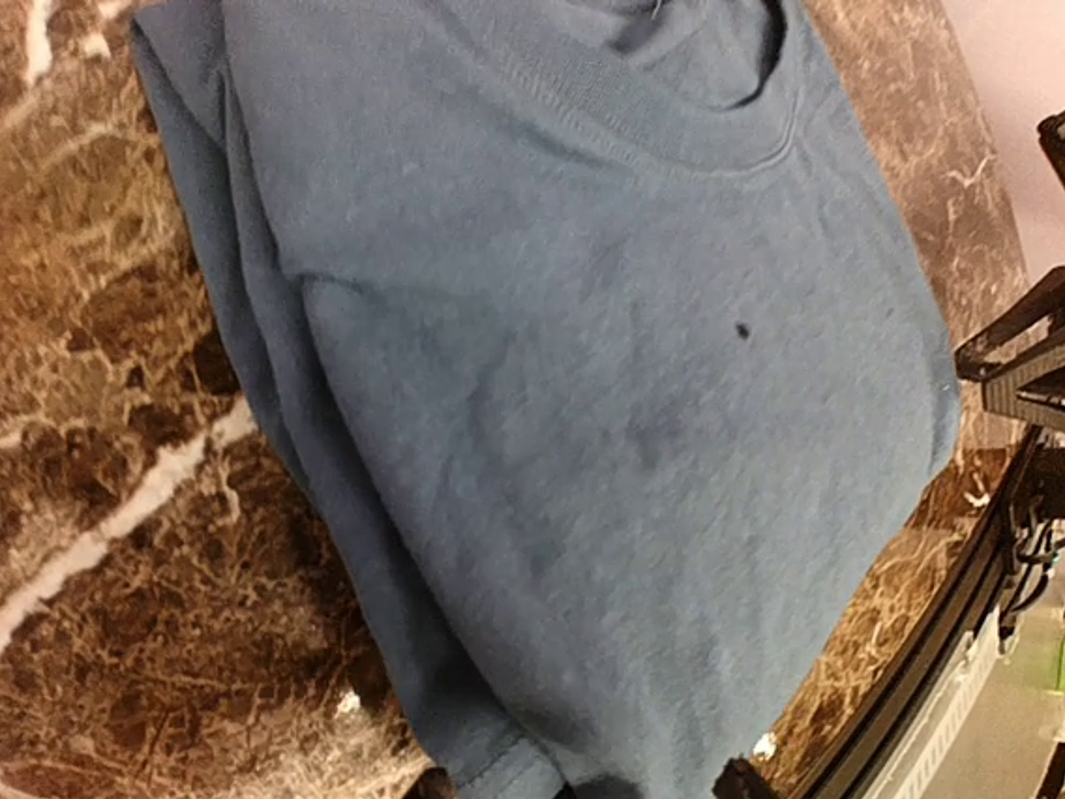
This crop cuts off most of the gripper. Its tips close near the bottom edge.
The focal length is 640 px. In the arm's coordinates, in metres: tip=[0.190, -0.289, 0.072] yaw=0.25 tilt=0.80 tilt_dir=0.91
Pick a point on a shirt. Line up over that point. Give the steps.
Shirt: at (570, 376)
Where the gripper would land: (487, 736)
Gap right in the picture ≈ 0.020 m
Gap up in the picture ≈ 0.071 m
Picture right, in the arm's axes = (cos(yaw), sin(yaw)) = (cos(0.25), sin(0.25)) = (0.969, 0.247)
Picture up, in the arm's axes = (-sin(yaw), cos(yaw)) = (-0.247, 0.969)
Move = gap right × picture right + gap up × picture up = 0.020 × (0.969, 0.247) + 0.071 × (-0.247, 0.969) = (0.002, 0.074) m
New position = tip + move = (0.190, -0.289) + (0.002, 0.074) = (0.192, -0.215) m
Length of the move = √(0.002² + 0.074²) = 0.074 m
Lined up before moving (within 0.02 m)? 0.074 ≥ 0.02, so no
